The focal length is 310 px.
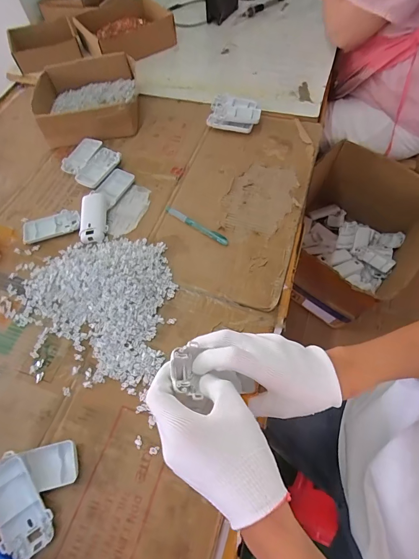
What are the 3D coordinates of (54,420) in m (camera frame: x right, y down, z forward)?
(-0.195, 0.178, 0.395)

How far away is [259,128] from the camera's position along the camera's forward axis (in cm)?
62.7

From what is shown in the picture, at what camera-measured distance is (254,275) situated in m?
0.484

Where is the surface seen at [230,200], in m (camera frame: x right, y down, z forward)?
(0.037, -0.141, 0.561)

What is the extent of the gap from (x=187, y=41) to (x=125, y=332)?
29.95 inches

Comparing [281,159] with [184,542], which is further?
[281,159]

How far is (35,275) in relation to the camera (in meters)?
0.492

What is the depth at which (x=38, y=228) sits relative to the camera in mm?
529

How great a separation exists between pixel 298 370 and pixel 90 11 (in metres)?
0.950

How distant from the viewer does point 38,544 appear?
0.333 meters

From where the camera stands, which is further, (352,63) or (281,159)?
(352,63)

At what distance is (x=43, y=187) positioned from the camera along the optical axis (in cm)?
59.8

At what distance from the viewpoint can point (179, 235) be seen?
52.2 centimetres

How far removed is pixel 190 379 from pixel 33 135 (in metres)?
0.663

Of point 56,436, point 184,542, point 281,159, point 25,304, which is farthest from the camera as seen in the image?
point 281,159

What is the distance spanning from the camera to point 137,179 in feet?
1.924

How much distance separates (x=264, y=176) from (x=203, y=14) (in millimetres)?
619

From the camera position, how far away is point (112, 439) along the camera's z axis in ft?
1.266

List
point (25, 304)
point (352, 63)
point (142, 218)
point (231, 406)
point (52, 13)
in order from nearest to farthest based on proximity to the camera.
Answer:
point (231, 406) → point (25, 304) → point (142, 218) → point (352, 63) → point (52, 13)

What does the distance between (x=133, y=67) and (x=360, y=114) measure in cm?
52.1

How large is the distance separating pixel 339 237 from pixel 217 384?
0.732 m

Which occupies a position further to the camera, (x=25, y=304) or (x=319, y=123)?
(x=319, y=123)

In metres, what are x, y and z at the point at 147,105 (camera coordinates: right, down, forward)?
(-0.137, -0.386, 0.696)
